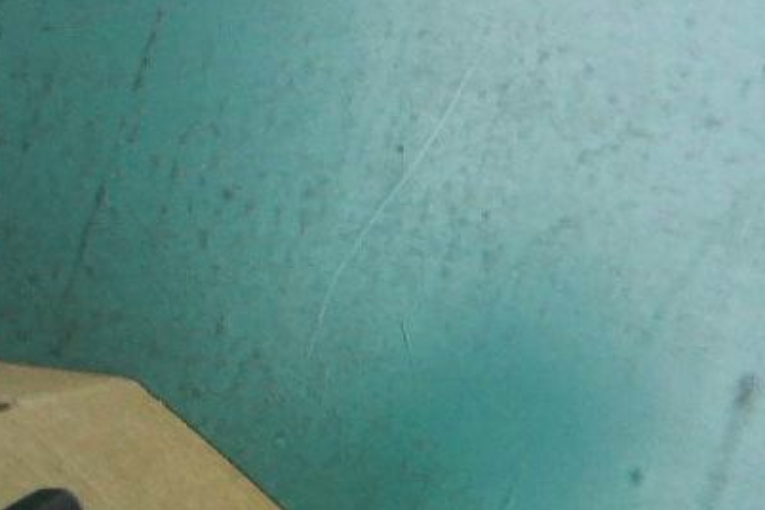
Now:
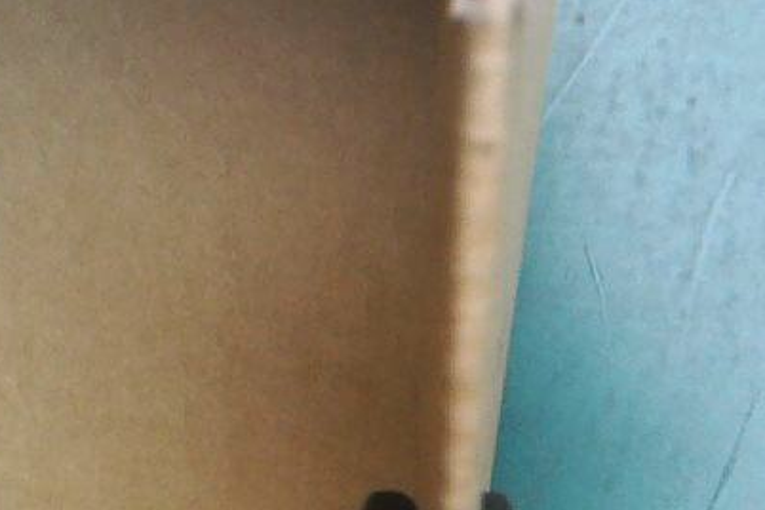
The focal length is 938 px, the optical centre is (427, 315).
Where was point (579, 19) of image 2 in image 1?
[400, 148]
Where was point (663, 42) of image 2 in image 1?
[466, 168]
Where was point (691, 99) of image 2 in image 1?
[485, 213]
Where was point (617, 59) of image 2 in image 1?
[431, 179]
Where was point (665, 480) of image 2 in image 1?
[461, 506]
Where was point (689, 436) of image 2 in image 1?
[480, 473]
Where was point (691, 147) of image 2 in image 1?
[486, 249]
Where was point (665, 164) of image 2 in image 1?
[466, 261]
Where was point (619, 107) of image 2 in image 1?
[432, 216]
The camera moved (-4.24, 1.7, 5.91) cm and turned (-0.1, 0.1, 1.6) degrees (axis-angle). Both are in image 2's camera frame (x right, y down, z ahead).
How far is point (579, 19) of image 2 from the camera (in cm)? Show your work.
In image 1: (400, 148)
Lens distortion: small
With the camera's turn undone = (400, 148) rotated by (0.1, -0.1, -1.6) degrees = (394, 147)
Disparity in x = 394 - 579 = -185 px
Pixels from centre = 394 - 427 = -33 px
Depth = (focal length × move right - pixels from centre × move ahead) / disparity = (938 × (-4.24) - (-33) × 5.91) / (-185) = (-3977.12 - (-195.03)) / (-185) = -3782.09 / (-185) = 20.4 cm
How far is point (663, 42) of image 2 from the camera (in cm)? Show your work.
In image 1: (466, 168)
Lens distortion: small
With the camera's turn undone = (466, 168) rotated by (0.1, -0.1, -1.6) degrees = (460, 165)
Disparity in x = 460 - 663 = -203 px
Pixels from centre = 460 - 427 = 33 px
Depth = (focal length × move right - pixels from centre × move ahead) / disparity = (938 × (-4.24) - 33 × 5.91) / (-203) = (-3977.12 - 195.03) / (-203) = -4172.15 / (-203) = 20.6 cm
